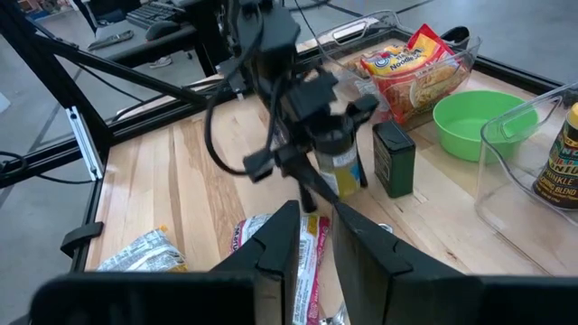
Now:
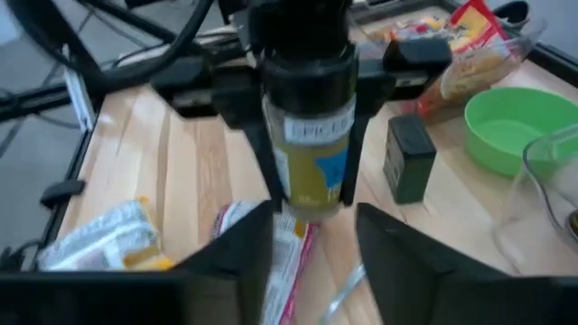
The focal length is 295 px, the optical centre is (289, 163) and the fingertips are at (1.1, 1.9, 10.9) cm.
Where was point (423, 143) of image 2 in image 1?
[403, 139]
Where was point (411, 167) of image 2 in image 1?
[397, 161]
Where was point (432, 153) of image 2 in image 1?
[412, 147]
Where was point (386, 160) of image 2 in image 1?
[375, 164]
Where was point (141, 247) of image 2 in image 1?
[171, 266]
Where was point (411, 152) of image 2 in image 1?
[395, 148]
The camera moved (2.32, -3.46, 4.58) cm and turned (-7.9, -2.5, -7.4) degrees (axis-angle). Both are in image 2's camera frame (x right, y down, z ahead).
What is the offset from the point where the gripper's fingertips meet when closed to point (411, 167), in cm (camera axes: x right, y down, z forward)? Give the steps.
Same point in image 1: (397, 161)
Lens distortion: small
With the camera's turn undone = (397, 161) rotated by (7.9, 2.5, 7.4) degrees = (415, 135)
Disparity in y = 135 - 167 = -32 px
Pixels from centre = 135 - 163 = -28 px
Depth = (focal length × move down - pixels from centre × move ahead) / disparity = (295 × (-3.46) - (-28) × 4.58) / (-32) = (-1020.7 - (-128.24)) / (-32) = -892.46 / (-32) = 27.9 cm
Right of the camera = (x - centre x) × depth / focal length = (411 - 289) × 27.9 / 295 = 11.5 cm
Down from the camera = (y - centre y) × depth / focal length = (167 - 163) × 27.9 / 295 = 0.4 cm
Offset = (right, down, depth) - fingertips = (11.5, 0.4, 27.9) - (1.1, 1.9, 10.9) = (10.4, -1.5, 17.0) cm
Between the fingers? no
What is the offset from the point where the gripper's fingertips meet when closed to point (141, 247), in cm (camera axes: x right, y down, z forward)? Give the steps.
Same point in image 1: (171, 266)
Lens distortion: small
With the camera's turn undone = (171, 266) rotated by (7.9, 2.5, 7.4) degrees = (180, 207)
Disparity in y = 207 - 247 = -40 px
Pixels from centre = 207 - 163 = 44 px
Depth = (focal length × move down - pixels from centre × move ahead) / disparity = (295 × (-3.46) - 44 × 4.58) / (-40) = (-1020.7 - 201.52) / (-40) = -1222.22 / (-40) = 30.6 cm
Right of the camera ≈ -15.6 cm
Down from the camera ≈ 8.8 cm
Offset = (right, down, depth) - fingertips = (-15.6, 8.8, 30.6) - (1.1, 1.9, 10.9) = (-16.7, 6.9, 19.7) cm
Between the fingers? no
